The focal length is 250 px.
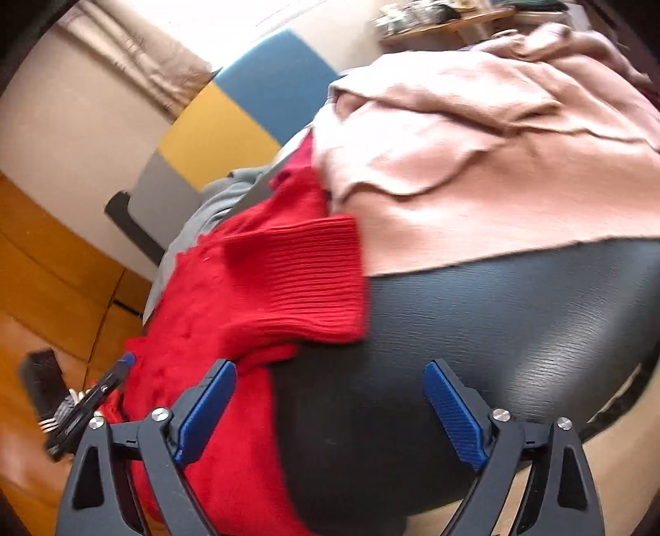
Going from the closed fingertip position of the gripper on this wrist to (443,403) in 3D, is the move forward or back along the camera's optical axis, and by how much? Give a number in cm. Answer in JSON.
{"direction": "back", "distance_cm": 4.2}

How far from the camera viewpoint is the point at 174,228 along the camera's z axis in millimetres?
1038

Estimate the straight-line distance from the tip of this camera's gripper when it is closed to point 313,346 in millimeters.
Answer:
59

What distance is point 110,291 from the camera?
3.619 ft

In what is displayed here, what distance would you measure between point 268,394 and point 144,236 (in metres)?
1.341

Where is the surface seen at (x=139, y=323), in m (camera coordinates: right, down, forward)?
(-1.101, 0.197, 1.177)

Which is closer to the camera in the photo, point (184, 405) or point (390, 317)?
point (184, 405)

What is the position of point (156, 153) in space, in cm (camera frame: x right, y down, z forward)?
(-76.4, -60.5, 82.1)

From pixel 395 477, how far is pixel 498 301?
0.357ft

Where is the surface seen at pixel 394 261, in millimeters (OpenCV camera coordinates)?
(46, -20, 174)

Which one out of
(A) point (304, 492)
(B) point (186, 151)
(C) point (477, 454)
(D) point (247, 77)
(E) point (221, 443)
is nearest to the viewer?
(C) point (477, 454)

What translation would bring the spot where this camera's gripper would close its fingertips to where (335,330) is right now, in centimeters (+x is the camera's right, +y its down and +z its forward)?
(0.3, -1.0, 3.8)

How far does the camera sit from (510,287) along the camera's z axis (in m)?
0.113

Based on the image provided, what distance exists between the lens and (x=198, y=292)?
0.375m

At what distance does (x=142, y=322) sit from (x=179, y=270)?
3.391ft

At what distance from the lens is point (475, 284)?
0.128 metres

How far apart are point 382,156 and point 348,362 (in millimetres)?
176

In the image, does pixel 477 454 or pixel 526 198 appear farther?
pixel 526 198

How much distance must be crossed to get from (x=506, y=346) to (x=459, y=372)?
0.028 metres

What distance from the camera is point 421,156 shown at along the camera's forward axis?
0.574ft

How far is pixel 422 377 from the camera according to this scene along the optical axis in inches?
4.93

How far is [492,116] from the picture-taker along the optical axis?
0.117 meters

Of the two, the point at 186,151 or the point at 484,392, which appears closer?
the point at 484,392

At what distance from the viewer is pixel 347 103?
0.317 m

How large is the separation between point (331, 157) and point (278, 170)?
287mm

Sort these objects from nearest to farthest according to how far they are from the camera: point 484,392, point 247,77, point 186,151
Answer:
1. point 484,392
2. point 247,77
3. point 186,151

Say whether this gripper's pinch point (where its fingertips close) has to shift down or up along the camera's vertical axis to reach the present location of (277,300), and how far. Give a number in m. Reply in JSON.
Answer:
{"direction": "up", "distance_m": 0.028}
